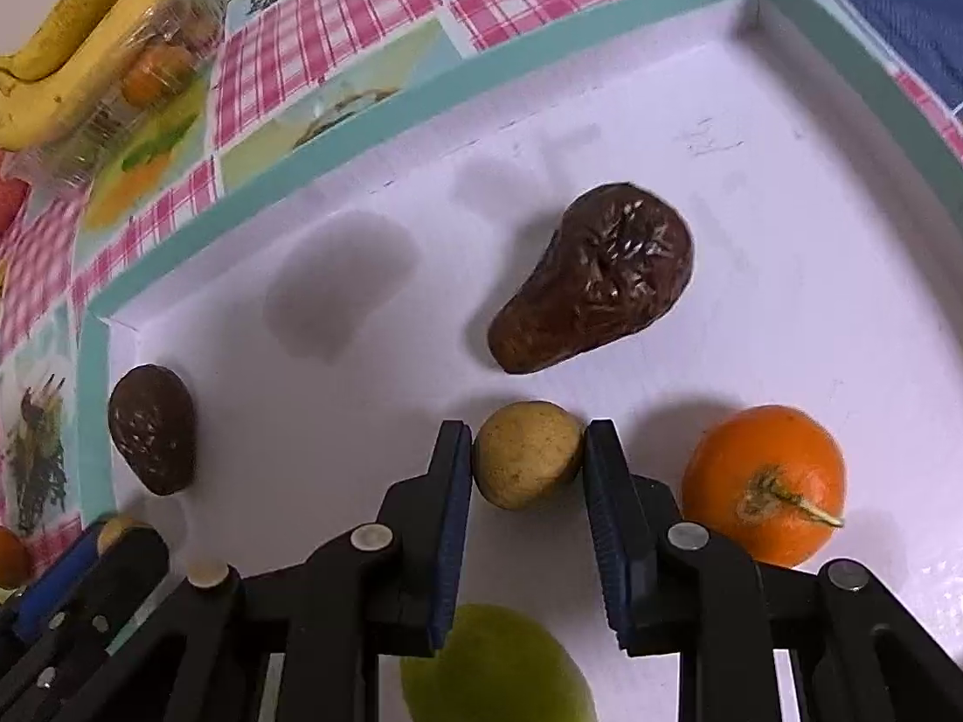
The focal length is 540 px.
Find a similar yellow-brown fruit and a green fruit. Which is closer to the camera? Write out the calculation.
Similar yellow-brown fruit: at (526, 455), depth ~ 11.2 cm
Green fruit: at (502, 696), depth ~ 8.2 cm
Compare the depths: 8.2 < 11.2
Closer to the camera: green fruit
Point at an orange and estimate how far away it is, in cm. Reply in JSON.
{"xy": [766, 483], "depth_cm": 8.8}
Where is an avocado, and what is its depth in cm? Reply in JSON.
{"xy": [599, 276], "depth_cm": 11.6}
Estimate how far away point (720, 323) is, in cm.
13.2
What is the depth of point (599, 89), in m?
0.168
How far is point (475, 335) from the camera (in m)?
0.148
